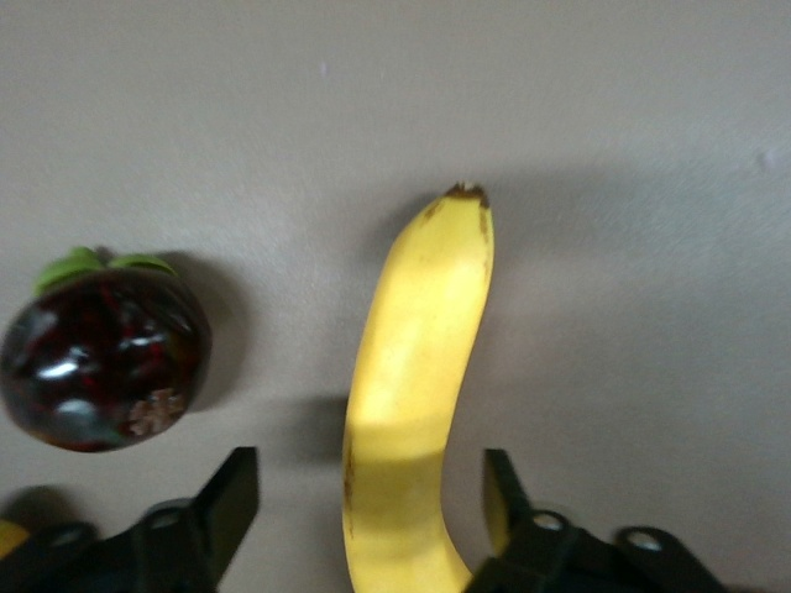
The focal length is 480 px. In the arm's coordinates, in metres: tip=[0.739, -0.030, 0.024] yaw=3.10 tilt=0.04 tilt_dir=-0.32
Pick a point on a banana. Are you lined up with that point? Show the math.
Banana: pixel (433, 290)
Spot straight below the gripper: (369, 482)
Offset right in the image ≈ 0.022 m
Offset up in the image ≈ 0.066 m
Image right, in the arm's axes = (cos(yaw), sin(yaw)) = (cos(3.10), sin(3.10)) = (-0.999, 0.042)
Image up, in the arm's axes = (-sin(yaw), cos(yaw)) = (-0.042, -0.999)
Move = offset right × image right + offset up × image up = 0.022 × (-0.999, 0.042) + 0.066 × (-0.042, -0.999) = (-0.025, -0.065) m
Goal = tip + move = (0.739, -0.030) + (-0.025, -0.065) = (0.714, -0.095) m
Distance to move = √((-0.025)² + (-0.065)²) = 0.070 m
Lined up (within 0.02 m)? 0.070 ≥ 0.02, so no
